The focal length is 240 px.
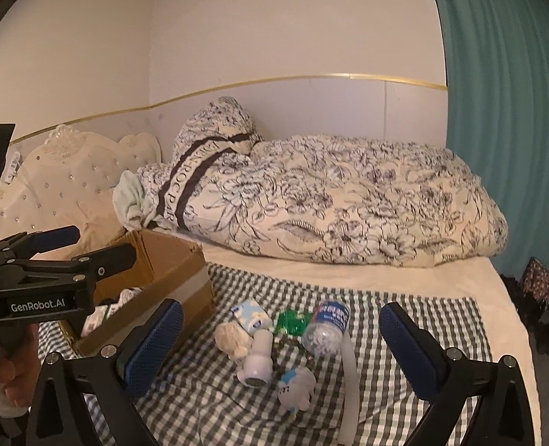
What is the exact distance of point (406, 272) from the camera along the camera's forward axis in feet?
1.662

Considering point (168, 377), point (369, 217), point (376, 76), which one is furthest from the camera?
point (376, 76)

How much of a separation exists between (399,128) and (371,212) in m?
0.742

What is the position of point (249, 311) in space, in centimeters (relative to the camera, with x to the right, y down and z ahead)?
(-4.7, 16.4, 41.6)

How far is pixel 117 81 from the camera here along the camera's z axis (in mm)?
1266

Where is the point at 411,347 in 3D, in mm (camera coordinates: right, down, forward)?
(54, 49, 73)

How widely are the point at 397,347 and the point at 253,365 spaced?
0.271 meters

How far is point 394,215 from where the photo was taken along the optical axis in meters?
0.532

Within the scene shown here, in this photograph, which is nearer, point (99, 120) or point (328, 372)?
point (328, 372)

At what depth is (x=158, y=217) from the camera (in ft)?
2.594

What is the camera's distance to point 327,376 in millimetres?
300

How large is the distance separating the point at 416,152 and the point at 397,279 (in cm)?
45.7

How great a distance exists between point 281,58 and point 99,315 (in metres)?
1.380

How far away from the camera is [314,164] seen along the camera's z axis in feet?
2.329

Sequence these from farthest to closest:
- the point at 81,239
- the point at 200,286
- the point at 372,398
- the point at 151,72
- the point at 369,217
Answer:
the point at 151,72 > the point at 81,239 > the point at 369,217 > the point at 200,286 > the point at 372,398

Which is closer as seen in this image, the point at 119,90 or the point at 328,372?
the point at 328,372

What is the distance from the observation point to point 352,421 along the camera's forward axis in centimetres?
21.4

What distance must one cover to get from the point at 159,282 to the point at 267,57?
1.322 metres

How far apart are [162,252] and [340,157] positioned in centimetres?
59.2

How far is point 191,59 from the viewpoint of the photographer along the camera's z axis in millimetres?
1301

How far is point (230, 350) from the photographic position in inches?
13.02

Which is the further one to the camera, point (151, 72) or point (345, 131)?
point (151, 72)

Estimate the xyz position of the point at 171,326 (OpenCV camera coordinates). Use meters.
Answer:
(-0.046, 0.045, 0.090)
